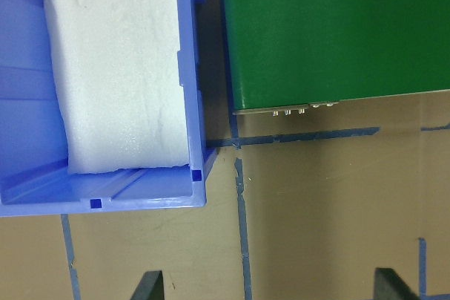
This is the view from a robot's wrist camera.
Along the direction of approach, how far does the foam at <113, 23> lie ahead of the tips?
(A) 25.3 cm
(B) 38.3 cm
Answer: A
The foam at <113, 23>, left or right of the fingertips, and how much?
(A) 15.9 cm to the left
(B) 15.9 cm to the right
Answer: A
For the hand to aim right at the foam at <113, 23>, up or down according to its camera?
(A) down
(B) up
Answer: B
